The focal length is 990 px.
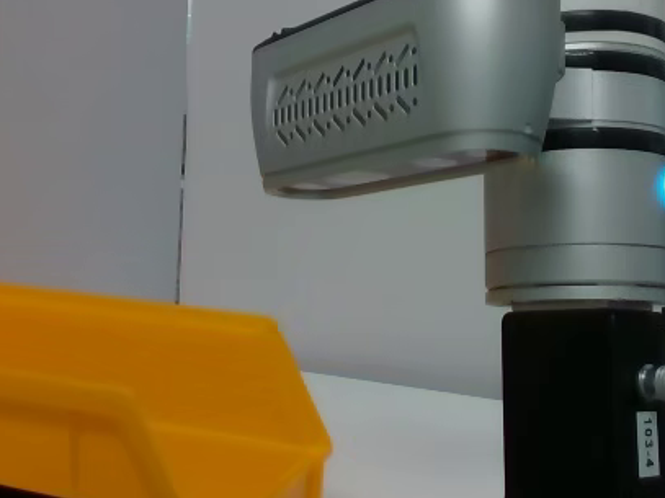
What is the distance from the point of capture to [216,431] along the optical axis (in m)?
0.50

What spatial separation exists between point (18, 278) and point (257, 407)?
256 millimetres

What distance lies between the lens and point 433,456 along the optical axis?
65.9 centimetres

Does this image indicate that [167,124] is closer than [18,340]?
No

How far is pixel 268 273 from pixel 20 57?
0.987 feet

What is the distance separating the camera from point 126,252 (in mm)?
808

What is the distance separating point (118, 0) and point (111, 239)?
18.3 cm

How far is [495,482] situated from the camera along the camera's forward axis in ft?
2.04

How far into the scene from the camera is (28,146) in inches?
26.35

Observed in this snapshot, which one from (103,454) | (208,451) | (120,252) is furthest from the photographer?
(120,252)

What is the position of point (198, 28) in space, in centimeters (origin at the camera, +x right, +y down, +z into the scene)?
(-11.5, -19.0, 85.5)

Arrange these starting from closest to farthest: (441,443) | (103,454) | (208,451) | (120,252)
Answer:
(103,454) → (208,451) → (441,443) → (120,252)

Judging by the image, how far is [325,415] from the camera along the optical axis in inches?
28.85

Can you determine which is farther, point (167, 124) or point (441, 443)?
point (167, 124)

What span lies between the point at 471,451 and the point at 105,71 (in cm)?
38.3

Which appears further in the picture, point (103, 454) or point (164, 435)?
point (164, 435)

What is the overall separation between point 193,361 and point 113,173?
0.31m

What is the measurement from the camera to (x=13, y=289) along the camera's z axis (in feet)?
1.76

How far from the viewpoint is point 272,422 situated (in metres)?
0.49

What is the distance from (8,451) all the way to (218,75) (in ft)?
1.69

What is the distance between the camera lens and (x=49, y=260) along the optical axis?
27.86 inches

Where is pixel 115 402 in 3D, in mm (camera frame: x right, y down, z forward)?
(-79, 56, 371)

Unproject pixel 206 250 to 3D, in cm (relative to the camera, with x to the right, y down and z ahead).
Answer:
(-11.1, 0.1, 88.3)
